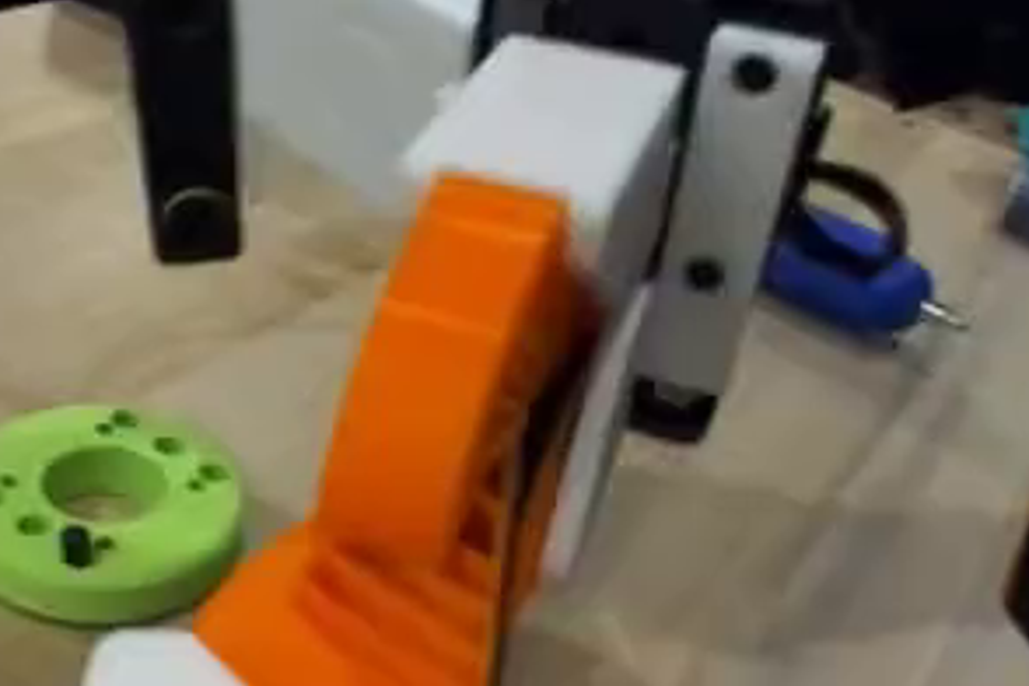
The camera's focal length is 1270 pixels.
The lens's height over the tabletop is 27.9cm.
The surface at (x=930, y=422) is 0.0cm above the tabletop.
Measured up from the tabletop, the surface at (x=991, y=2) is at 21.5cm.
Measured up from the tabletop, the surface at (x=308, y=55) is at 17.3cm.
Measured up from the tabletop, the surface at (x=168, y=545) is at 2.1cm.
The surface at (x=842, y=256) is 3.6cm above the tabletop.
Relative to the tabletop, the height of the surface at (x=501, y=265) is 20.6cm.
